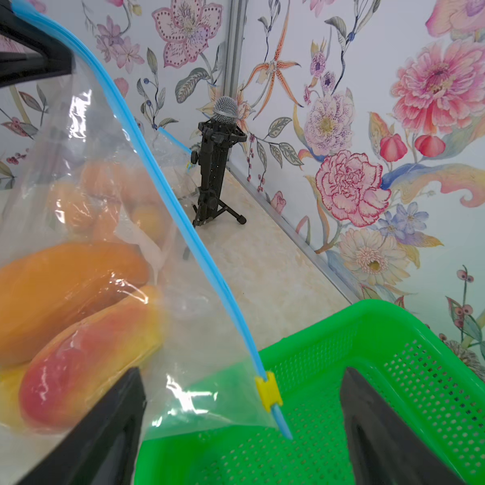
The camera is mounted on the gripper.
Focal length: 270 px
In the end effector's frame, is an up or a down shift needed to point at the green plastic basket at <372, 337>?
It's down.
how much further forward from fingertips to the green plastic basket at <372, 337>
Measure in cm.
22.3 cm more.
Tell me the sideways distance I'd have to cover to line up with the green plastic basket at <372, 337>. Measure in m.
Looks like 0.178 m to the right.
